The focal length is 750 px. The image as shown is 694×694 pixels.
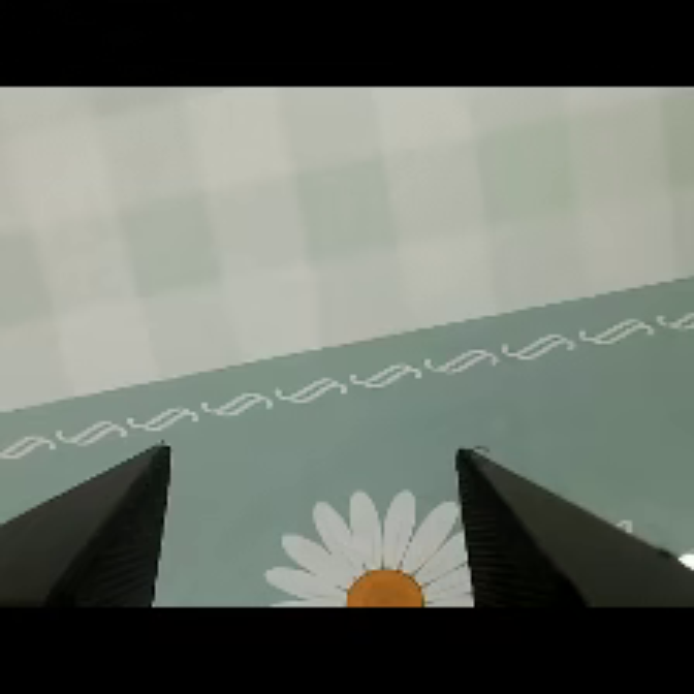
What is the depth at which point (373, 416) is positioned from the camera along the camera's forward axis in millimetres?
344

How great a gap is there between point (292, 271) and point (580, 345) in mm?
134

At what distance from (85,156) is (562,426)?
0.802 feet

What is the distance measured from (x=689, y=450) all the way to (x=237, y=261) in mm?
226

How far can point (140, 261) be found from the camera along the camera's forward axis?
329mm

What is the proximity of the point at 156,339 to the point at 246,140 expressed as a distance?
9.6 cm

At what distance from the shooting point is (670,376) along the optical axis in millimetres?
338

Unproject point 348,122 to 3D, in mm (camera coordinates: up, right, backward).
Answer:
(100, 11, -315)

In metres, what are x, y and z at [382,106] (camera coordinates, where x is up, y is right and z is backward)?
(0.106, 0.025, -0.313)

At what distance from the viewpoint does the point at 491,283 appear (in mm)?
330

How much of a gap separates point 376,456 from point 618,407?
0.11 m

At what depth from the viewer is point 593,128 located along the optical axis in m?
0.31

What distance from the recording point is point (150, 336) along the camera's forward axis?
1.105 ft

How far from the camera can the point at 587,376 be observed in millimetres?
339

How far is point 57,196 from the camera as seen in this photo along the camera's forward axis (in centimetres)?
32.4

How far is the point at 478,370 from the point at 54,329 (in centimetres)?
19.3

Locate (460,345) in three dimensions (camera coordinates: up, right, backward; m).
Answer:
(0.006, 0.062, -0.336)

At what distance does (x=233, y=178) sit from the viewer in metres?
0.32
